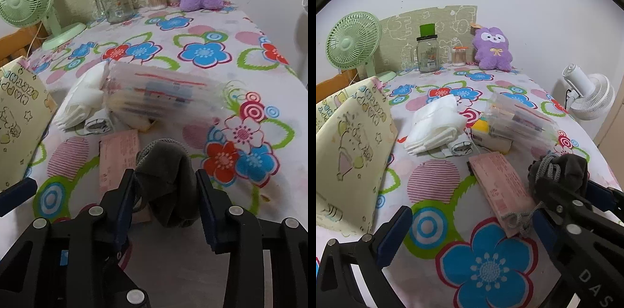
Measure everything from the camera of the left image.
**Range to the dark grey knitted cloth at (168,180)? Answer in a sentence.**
The dark grey knitted cloth at (168,180) is at a depth of 3.8 inches.

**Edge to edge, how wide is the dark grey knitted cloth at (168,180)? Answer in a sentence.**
From the image, the width of the dark grey knitted cloth at (168,180) is estimated at 1.2 inches.

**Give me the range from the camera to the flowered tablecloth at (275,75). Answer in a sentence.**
The flowered tablecloth at (275,75) has a depth from the camera of 8.3 inches.

